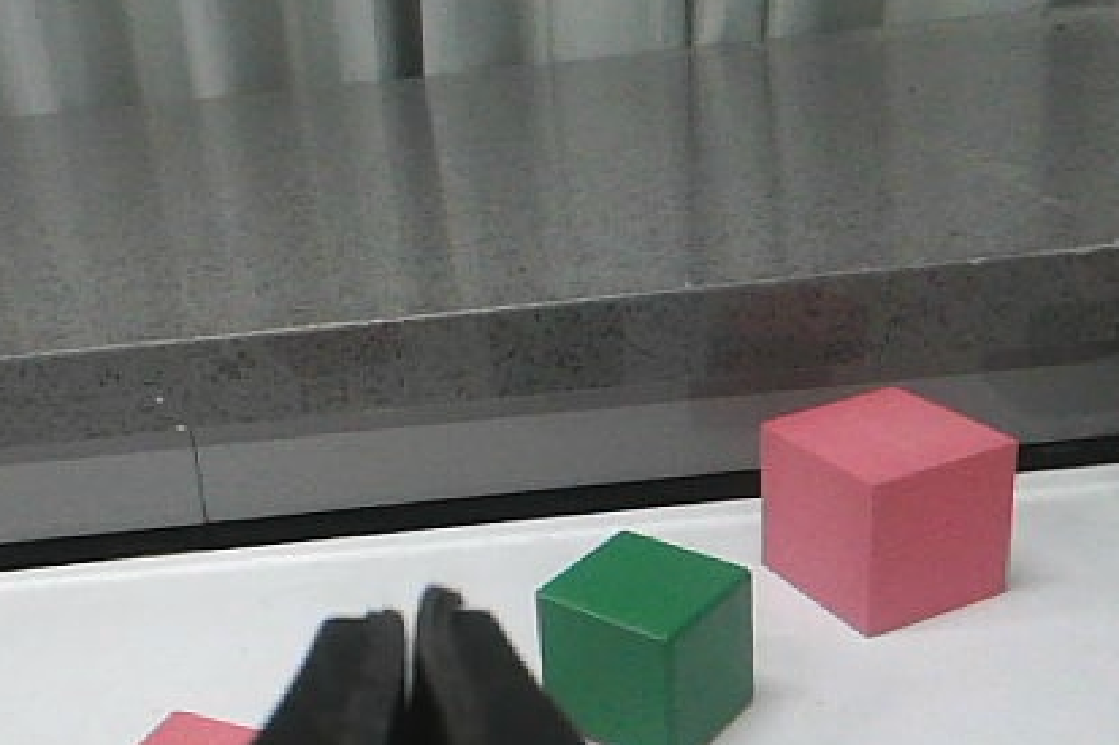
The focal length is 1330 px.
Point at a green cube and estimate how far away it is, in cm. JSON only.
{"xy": [648, 621], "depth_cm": 39.7}
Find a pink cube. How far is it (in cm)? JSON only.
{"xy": [887, 486], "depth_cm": 44.1}
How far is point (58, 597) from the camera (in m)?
0.549
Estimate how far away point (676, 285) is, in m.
0.528
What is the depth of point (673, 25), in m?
1.120
